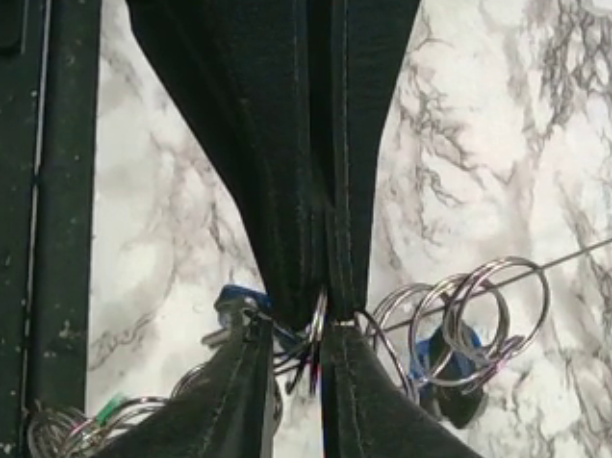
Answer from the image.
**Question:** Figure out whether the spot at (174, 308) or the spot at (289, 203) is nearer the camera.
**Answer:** The spot at (289, 203)

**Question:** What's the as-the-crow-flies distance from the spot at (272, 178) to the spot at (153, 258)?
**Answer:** Around 0.296 m

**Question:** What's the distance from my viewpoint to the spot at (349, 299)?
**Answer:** Around 0.150 m

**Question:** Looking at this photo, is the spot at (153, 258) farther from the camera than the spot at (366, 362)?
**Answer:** Yes

